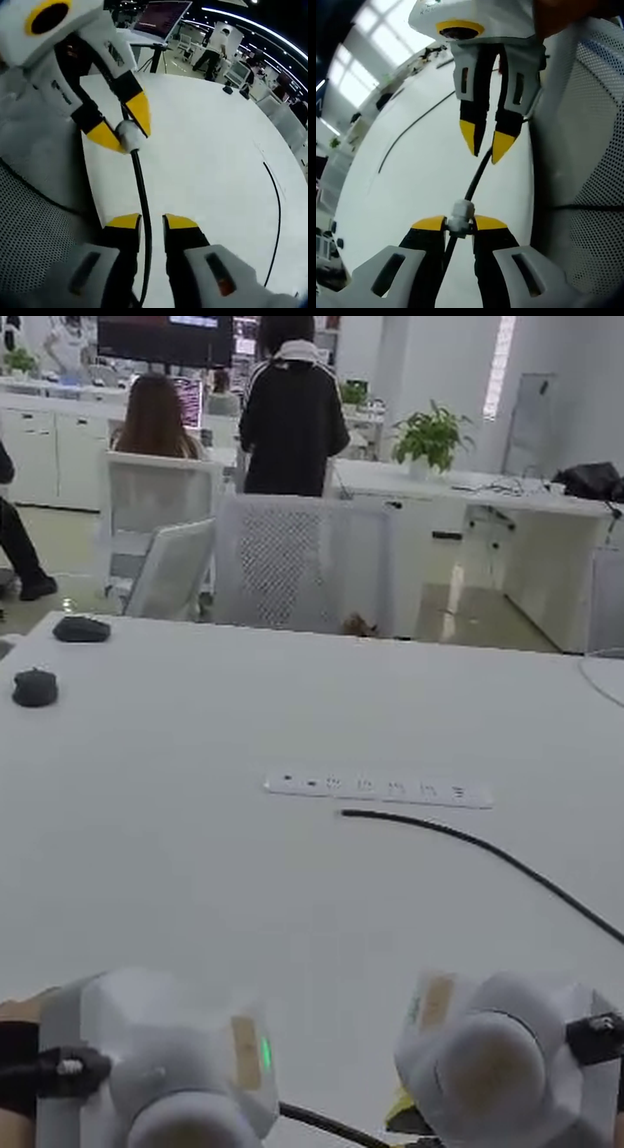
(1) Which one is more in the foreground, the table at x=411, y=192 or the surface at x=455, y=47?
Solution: surface at x=455, y=47
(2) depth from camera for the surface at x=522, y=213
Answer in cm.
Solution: 19
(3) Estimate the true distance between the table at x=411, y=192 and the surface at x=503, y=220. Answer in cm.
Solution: 24
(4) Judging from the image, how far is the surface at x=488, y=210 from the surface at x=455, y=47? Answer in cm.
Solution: 23
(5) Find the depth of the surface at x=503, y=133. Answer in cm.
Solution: 12
